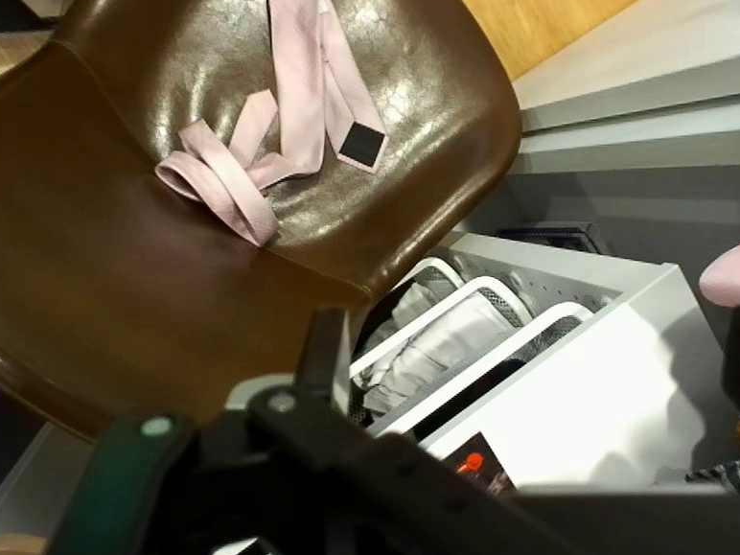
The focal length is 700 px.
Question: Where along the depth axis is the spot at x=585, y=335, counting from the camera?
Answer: 53.9 cm

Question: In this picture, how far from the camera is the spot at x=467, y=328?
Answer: 78.7 cm

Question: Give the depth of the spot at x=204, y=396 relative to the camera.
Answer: 59.7 cm

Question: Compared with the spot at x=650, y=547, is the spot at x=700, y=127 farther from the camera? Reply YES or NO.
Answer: YES

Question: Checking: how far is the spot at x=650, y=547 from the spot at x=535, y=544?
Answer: 2.0 cm

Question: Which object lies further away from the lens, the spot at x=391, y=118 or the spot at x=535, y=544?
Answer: The spot at x=391, y=118

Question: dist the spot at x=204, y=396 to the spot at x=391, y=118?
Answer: 42.7 cm

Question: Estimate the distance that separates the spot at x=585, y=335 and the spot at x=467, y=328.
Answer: 25.5 cm

